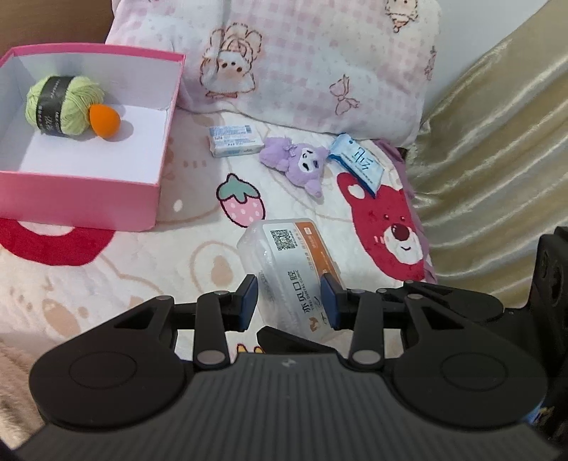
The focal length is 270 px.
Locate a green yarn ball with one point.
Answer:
(67, 103)

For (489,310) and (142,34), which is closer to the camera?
(489,310)

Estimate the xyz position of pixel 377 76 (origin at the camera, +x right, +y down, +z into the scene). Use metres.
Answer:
(0.175, -0.274, 0.434)

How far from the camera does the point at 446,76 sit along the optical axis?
659mm

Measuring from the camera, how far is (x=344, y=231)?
1.363ft

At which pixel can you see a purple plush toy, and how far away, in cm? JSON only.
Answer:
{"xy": [300, 163], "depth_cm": 38.7}

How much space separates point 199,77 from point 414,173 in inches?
31.44

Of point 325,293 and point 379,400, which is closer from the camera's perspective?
point 379,400

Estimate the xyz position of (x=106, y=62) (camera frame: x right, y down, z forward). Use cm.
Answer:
(-24.0, -20.8, 24.4)

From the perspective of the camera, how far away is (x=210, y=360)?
0.06m

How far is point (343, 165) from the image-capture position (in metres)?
0.48

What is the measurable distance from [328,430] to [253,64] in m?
0.43

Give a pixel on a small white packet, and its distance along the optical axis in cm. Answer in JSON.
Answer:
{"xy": [234, 141], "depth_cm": 36.7}

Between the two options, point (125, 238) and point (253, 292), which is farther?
point (125, 238)

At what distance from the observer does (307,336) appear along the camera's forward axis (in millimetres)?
149

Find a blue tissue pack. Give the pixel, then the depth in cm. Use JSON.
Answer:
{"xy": [357, 163], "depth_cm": 47.6}

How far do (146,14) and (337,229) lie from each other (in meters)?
0.45

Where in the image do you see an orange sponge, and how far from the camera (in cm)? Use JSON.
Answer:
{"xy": [104, 121], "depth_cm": 26.6}

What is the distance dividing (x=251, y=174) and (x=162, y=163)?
18.6cm

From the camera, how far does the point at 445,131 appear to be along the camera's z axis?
2.434 feet

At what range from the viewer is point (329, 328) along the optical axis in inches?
6.19

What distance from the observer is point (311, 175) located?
38.9 cm

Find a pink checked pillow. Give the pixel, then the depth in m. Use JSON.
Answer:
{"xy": [320, 64], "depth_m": 0.392}
